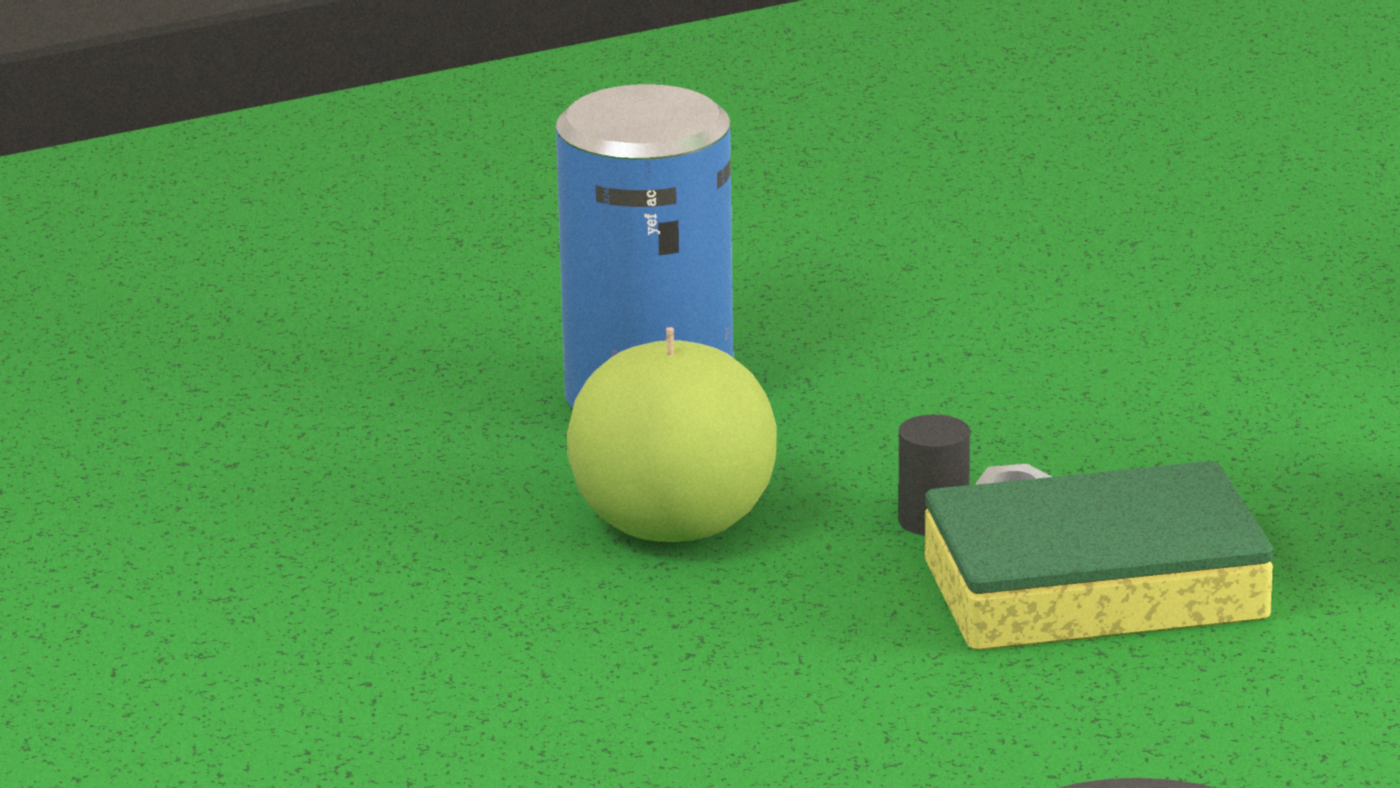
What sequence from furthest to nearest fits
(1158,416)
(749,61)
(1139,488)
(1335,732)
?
(749,61), (1158,416), (1139,488), (1335,732)

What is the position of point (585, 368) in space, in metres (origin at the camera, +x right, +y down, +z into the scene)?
(-0.044, -0.010, 1.730)

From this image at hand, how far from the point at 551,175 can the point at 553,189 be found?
1.5 cm

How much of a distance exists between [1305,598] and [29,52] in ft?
3.615

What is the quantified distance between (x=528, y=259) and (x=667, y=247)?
19.6 centimetres

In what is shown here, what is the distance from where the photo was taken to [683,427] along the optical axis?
1.615 m

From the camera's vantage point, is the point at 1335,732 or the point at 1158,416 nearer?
the point at 1335,732

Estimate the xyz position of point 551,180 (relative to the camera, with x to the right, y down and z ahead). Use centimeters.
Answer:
(-6.5, -9.3, 195.9)

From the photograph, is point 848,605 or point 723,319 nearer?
point 848,605

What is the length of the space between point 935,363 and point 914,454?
0.148 meters

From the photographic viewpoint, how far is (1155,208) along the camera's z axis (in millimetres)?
1922

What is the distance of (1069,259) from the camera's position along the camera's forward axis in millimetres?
1876

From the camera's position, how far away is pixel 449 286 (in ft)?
6.108

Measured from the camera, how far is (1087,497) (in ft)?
5.318

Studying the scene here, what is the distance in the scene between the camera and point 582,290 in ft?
5.629

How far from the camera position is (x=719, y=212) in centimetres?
170.8

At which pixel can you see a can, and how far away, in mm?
(642,224), 1692 mm

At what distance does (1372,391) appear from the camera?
1.760 m
